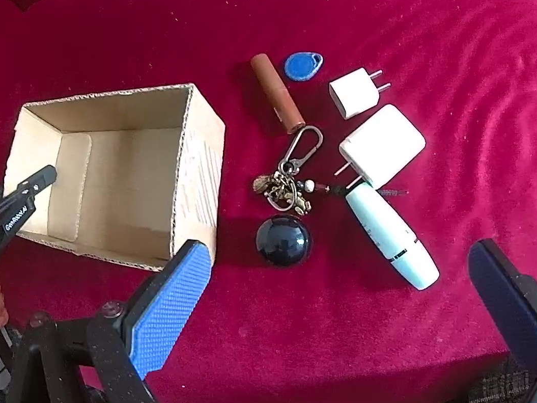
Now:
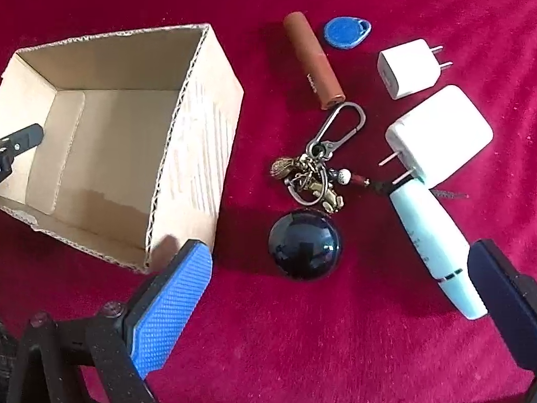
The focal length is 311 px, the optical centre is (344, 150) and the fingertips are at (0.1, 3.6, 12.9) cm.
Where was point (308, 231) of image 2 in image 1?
[285, 231]
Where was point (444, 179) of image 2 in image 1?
[387, 181]
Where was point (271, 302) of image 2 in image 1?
[264, 290]
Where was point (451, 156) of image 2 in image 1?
[392, 162]
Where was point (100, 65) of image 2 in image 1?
[101, 112]
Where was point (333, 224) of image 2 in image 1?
[303, 224]
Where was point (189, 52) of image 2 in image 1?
[180, 105]
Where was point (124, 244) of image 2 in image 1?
[147, 257]
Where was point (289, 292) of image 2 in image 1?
[277, 281]
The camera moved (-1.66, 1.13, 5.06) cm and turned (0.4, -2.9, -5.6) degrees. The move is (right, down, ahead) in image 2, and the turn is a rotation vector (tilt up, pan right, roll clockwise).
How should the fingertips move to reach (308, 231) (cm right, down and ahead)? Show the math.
In image 1: (285, 231)
Lens distortion: too large to triangulate
Depth by eye ≈ 14.5 cm
Right of the camera = (x − centre x) × depth / focal length = (308 − 344) × 14.5 / 311 = -1.7 cm
Down from the camera = (y − centre y) × depth / focal length = (231 − 150) × 14.5 / 311 = 3.8 cm
Offset = (right, down, depth) − fingertips = (-1.7, 3.8, 14.5) − (0.1, 3.6, 12.9) = (-1.8, 0.2, 1.6) cm
Between the fingers? maybe
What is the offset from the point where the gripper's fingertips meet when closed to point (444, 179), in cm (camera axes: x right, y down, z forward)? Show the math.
In image 1: (387, 181)
Lens distortion: too large to triangulate
Depth by eye ≈ 17.1 cm
Right of the camera ≈ 5.7 cm
Down from the camera ≈ 1.7 cm
Offset = (right, down, depth) − fingertips = (5.7, 1.7, 17.1) − (0.1, 3.6, 12.9) = (5.6, -1.9, 4.2) cm
Between the fingers? no
